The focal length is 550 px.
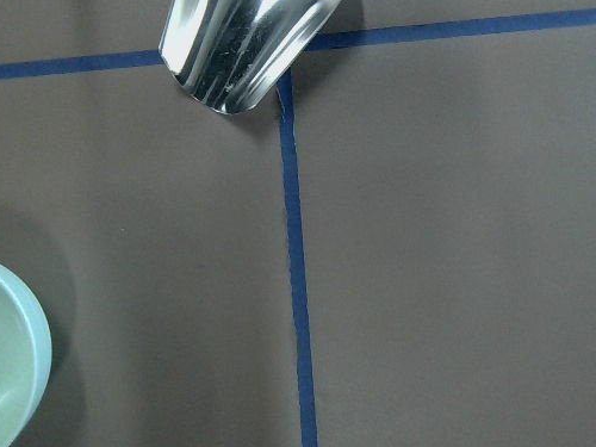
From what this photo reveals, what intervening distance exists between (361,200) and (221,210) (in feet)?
0.299

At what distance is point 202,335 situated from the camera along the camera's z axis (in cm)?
36.3

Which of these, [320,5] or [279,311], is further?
[279,311]

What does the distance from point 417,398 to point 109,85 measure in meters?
0.284

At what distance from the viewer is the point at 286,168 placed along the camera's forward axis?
35.4 cm

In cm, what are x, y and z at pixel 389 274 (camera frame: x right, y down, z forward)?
(5.8, 3.3, 35.1)

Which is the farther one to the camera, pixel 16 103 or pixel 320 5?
pixel 16 103

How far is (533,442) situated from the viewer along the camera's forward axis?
0.348 m

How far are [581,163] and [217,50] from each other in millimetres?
238

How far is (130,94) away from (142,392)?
19.5 centimetres

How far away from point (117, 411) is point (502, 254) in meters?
0.269

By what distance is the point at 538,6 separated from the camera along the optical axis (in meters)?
0.337

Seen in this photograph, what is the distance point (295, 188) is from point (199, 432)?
0.169m

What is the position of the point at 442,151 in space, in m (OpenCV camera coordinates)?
(0.092, -0.045, 0.345)

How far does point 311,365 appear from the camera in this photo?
14.08 inches

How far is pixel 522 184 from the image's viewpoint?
0.342 metres

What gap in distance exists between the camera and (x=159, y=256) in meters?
0.364

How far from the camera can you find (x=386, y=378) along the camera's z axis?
13.94 inches

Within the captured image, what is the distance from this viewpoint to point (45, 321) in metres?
0.355

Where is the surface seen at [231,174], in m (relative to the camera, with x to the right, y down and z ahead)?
(-0.043, -0.032, 0.357)
